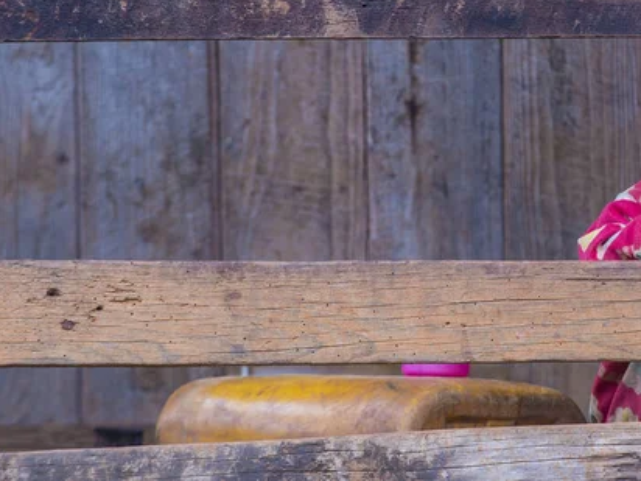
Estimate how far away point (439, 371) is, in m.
6.07
